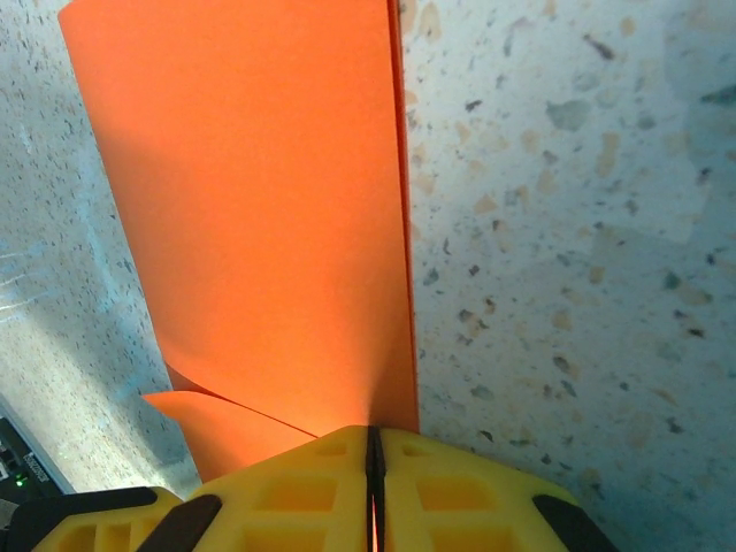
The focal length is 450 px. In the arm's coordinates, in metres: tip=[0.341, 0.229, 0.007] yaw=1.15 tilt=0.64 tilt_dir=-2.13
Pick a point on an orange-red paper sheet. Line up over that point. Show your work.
Orange-red paper sheet: at (246, 120)
Where the gripper would land: (379, 444)
Offset right in the image ~ -0.030 m
Offset up in the image ~ 0.064 m
Image right, in the arm's axes = (cos(yaw), sin(yaw)) = (cos(1.15), sin(1.15)) = (0.408, 0.913)
Image up, in the arm's axes = (-sin(yaw), cos(yaw)) = (-0.913, 0.408)
Move = offset right * image right + offset up * image up = -0.030 * (0.408, 0.913) + 0.064 * (-0.913, 0.408) = (-0.071, -0.001) m
New position = tip + move = (0.341, 0.229) + (-0.071, -0.001) = (0.270, 0.228) m
Distance to move = sqrt((-0.071)**2 + (-0.001)**2) = 0.071 m
Lined up before the move (within 0.02 m)? 0.071 >= 0.02, so no
